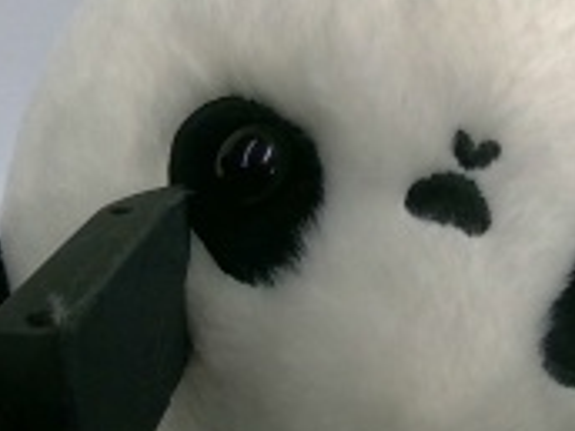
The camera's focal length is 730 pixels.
What depth does the camera see the point at 406,195 at?
1) 0.091 m
2) 0.185 m
3) 0.755 m
4) 0.373 m
Answer: 1
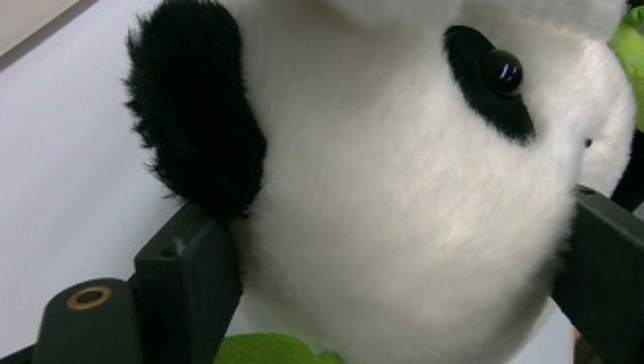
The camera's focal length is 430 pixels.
What depth does the camera see the point at 489,217 at?
1) 0.357 m
2) 0.139 m
3) 0.222 m
4) 0.086 m
Answer: 4
